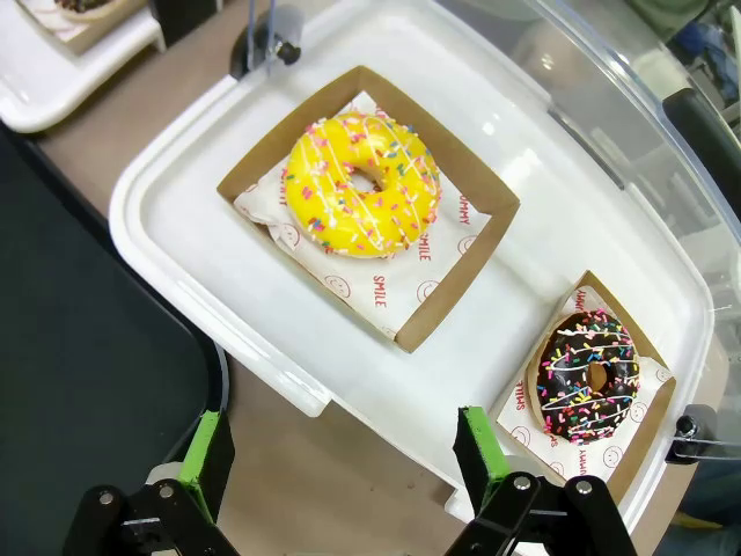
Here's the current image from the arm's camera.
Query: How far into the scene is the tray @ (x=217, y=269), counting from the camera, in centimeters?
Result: 23.4 centimeters.
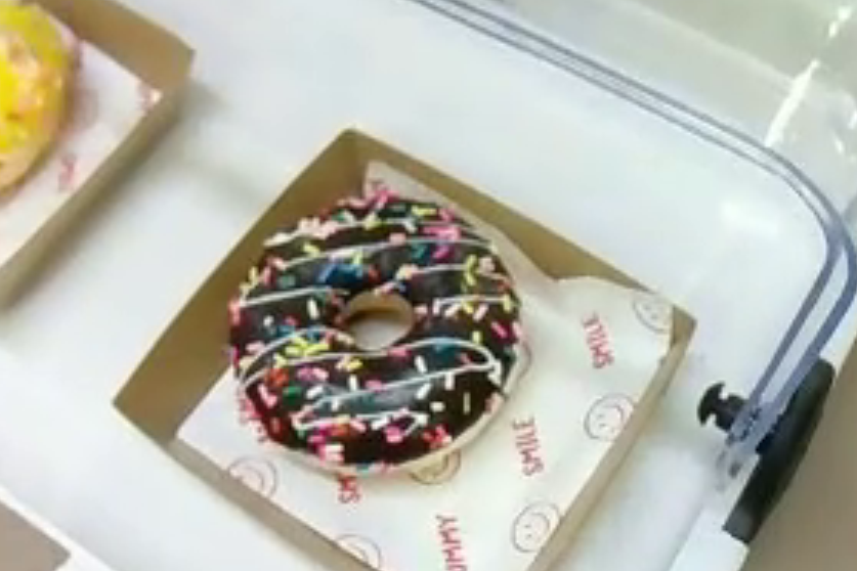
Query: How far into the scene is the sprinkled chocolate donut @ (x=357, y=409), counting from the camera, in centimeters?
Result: 33.0 centimeters.
